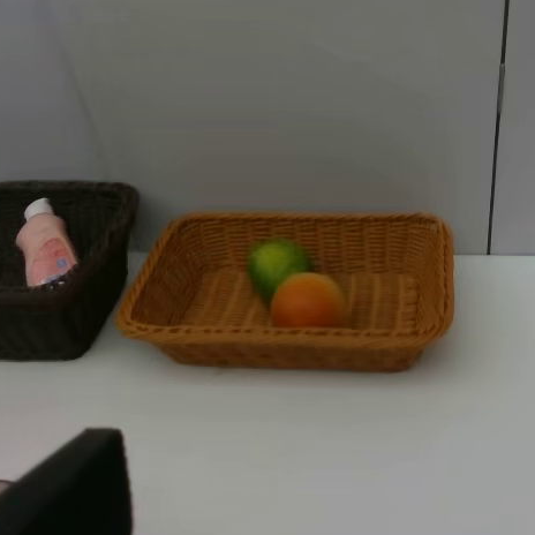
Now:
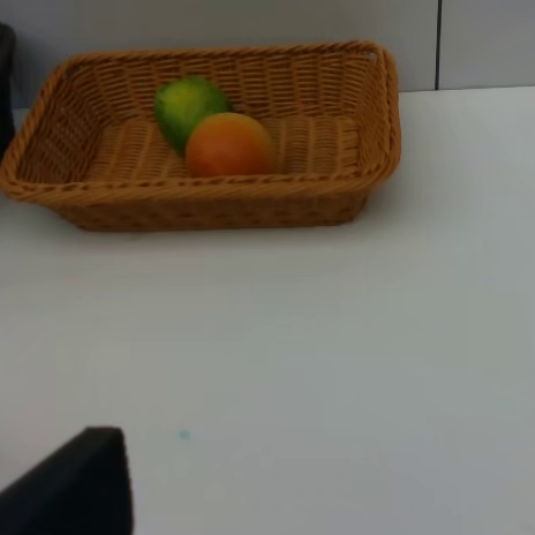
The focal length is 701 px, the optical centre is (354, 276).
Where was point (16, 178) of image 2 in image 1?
[131, 318]
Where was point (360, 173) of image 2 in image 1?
[417, 332]
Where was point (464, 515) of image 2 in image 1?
out of view
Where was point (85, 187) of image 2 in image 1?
[188, 330]
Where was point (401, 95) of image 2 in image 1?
[457, 259]
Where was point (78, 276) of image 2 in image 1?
[171, 404]
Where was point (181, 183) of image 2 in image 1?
[265, 332]
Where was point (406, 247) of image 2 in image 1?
[455, 398]
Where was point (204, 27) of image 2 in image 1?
[293, 195]
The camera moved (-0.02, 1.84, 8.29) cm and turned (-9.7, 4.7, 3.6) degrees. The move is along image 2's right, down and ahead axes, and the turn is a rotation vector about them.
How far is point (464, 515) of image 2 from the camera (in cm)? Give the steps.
Match in image 1: out of view, so can't triangulate
Depth ≈ 38.8 cm
